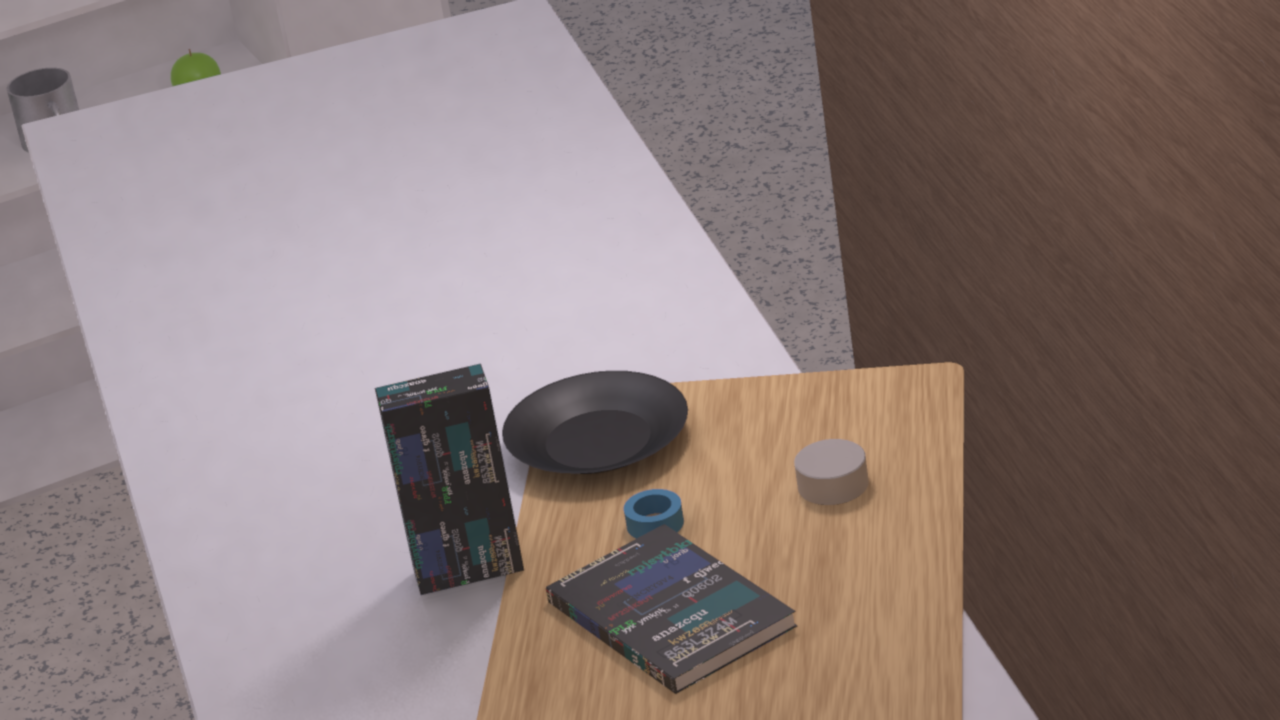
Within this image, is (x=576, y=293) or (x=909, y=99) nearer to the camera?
(x=576, y=293)

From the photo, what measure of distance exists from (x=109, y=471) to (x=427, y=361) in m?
1.616

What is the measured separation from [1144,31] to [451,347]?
707 millimetres

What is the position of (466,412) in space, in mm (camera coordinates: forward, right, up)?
(2574, -137, -41)

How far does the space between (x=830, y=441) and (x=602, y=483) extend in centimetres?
19.9

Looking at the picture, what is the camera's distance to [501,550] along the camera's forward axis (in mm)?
2644

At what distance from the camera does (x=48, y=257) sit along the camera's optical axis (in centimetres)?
455.8

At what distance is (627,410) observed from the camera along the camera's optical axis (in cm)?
283.9

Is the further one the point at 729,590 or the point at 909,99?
the point at 909,99

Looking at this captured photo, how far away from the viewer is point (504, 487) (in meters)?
2.615

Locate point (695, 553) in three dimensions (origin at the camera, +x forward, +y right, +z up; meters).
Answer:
(2.619, 0.045, -0.156)

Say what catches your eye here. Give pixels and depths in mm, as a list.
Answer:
- cylinder (831, 472): 2669 mm
- plate (595, 422): 2830 mm

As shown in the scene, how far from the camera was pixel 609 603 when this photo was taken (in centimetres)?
257.7

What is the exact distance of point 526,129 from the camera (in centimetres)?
334.4

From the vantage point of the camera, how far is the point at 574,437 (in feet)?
9.233

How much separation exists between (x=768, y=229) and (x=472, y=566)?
2221 mm

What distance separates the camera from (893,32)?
343.1cm

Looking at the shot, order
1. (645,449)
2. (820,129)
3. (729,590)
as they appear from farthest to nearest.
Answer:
(820,129), (645,449), (729,590)
